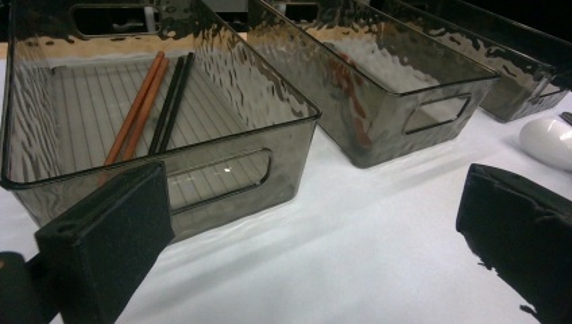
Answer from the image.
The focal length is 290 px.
Can you tell me whether the spot at pixel (x=300, y=23) or the spot at pixel (x=439, y=118) is closer to the camera? Format: JSON
Answer: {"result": "spot at pixel (x=439, y=118)"}
the camera and the spot at pixel (x=174, y=46) more than 52 centimetres apart? Format: JSON
Answer: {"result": false}
Say which is more distant from the camera: the spot at pixel (x=215, y=232) or the spot at pixel (x=545, y=84). Format: JSON
Answer: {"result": "spot at pixel (x=545, y=84)"}
